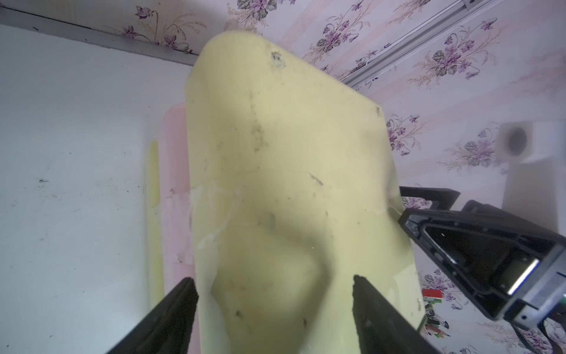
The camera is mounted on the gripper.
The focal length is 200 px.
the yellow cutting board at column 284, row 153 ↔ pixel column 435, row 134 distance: 25.2 inches
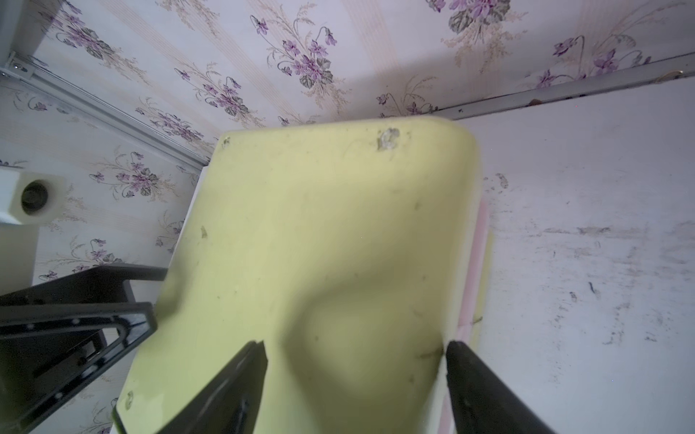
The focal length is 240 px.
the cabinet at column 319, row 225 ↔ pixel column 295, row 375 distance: 2.4 inches
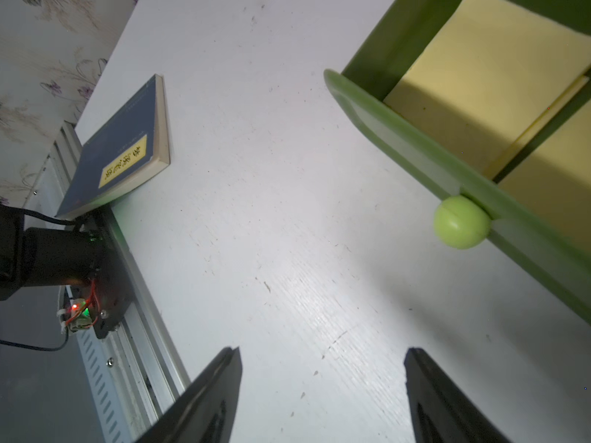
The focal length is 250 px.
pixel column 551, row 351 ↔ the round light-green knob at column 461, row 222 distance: 3.1 inches
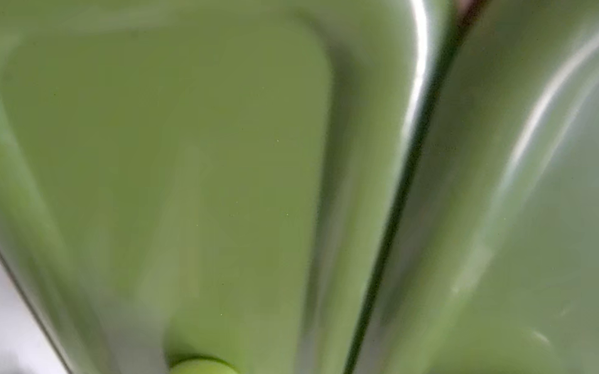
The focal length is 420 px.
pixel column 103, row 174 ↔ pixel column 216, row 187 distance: 0.7 inches
